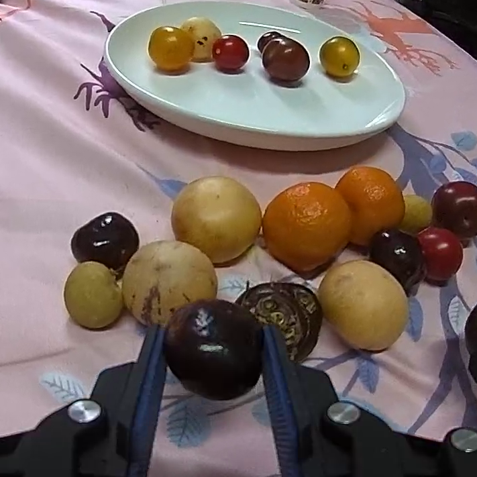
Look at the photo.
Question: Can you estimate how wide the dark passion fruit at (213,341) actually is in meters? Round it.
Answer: 0.03 meters

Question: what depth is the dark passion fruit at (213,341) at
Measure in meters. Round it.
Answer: 0.11 meters

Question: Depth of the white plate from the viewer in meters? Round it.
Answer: 0.31 meters

